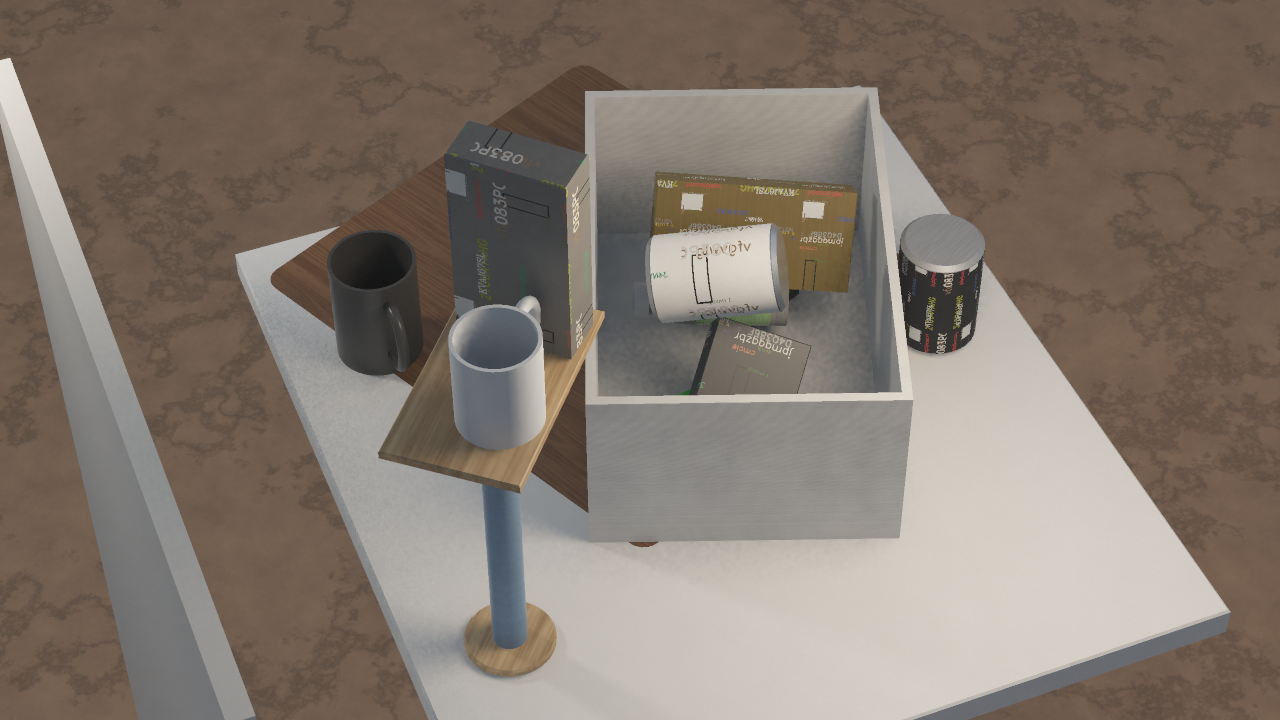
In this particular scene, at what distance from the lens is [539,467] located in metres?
2.331

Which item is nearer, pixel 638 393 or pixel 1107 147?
pixel 638 393

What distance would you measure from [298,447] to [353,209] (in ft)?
1.486

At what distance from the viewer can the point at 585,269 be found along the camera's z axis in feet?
6.431

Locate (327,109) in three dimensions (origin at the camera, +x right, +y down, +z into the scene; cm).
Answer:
(-45.8, -36.7, 398.2)

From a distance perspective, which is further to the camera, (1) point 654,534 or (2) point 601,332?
(2) point 601,332

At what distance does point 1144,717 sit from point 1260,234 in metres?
0.871

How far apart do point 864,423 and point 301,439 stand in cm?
149.5

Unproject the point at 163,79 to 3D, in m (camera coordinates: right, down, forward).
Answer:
(-0.707, -0.416, 4.030)

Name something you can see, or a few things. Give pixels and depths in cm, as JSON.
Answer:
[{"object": "mug", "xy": [375, 302], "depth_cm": 234.1}]

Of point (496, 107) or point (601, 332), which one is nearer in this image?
point (601, 332)

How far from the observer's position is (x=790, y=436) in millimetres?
2181

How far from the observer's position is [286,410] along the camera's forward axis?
3.566 metres

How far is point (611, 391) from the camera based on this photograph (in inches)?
94.03

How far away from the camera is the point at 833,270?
2354 millimetres

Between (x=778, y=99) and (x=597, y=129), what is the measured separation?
0.540 feet

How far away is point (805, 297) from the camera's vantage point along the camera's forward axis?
97.18 inches

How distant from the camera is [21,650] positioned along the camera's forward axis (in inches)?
129.67
